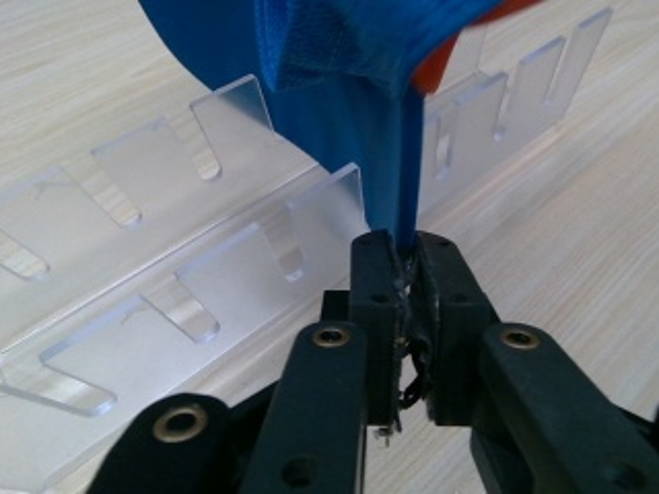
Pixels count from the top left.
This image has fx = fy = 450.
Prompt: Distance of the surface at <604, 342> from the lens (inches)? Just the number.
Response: 7

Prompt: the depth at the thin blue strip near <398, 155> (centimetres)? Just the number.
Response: 10

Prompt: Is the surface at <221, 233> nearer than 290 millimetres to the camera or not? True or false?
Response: true

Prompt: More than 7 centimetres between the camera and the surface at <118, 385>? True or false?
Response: true

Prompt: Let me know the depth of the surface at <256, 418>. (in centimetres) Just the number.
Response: 7

